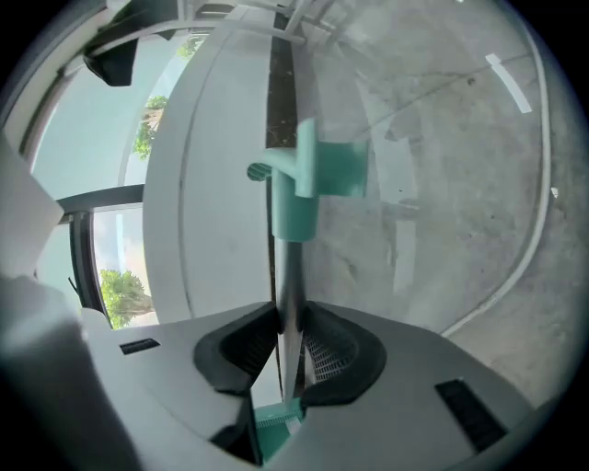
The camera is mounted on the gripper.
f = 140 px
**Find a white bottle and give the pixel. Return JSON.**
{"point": null}

**Give me the depth of the point at (232, 281). Answer in inches. Return JSON.**
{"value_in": 11.9}

**At which pixel can you see a handle, and how far away, in inches? Return JSON.**
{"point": [287, 277], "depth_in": 3.2}

**The point at (181, 221) closer than 20 inches to the lens? Return JSON.**
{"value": true}

